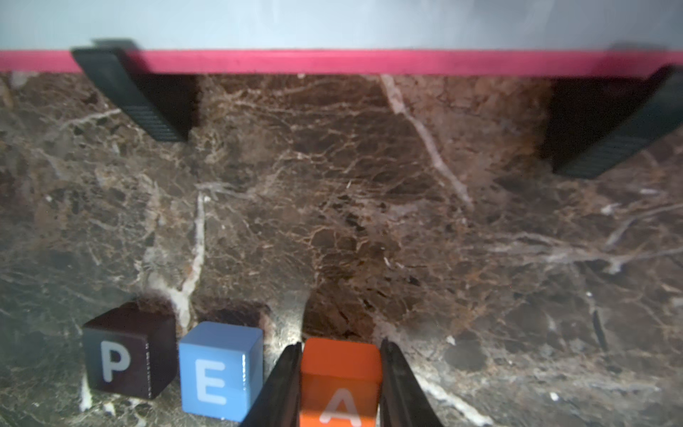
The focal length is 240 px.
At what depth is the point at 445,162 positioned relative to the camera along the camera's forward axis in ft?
0.29

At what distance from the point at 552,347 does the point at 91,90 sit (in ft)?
0.69

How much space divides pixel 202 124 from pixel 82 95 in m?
0.05

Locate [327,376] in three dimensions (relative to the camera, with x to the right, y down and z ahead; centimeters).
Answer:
(-0.4, 5.1, 8.3)

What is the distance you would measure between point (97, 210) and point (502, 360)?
18.5cm

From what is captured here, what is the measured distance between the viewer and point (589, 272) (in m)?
0.09

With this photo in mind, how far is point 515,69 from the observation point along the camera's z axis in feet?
0.21

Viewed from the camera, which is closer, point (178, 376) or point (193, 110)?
point (193, 110)

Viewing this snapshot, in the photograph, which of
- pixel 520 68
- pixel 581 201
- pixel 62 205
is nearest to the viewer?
pixel 520 68

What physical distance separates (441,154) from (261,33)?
0.07m

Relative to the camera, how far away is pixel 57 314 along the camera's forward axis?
0.12 m

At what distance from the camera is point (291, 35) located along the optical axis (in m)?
0.06

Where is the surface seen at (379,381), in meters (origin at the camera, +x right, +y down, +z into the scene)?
(0.014, 0.053, 0.083)

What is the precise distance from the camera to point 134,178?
0.339 feet

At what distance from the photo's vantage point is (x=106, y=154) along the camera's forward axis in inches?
4.06

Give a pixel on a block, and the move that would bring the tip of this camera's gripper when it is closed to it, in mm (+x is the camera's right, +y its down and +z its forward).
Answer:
(339, 373), offset (0, 0, -12)

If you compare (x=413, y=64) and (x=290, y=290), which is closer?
(x=413, y=64)

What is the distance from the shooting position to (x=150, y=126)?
82mm
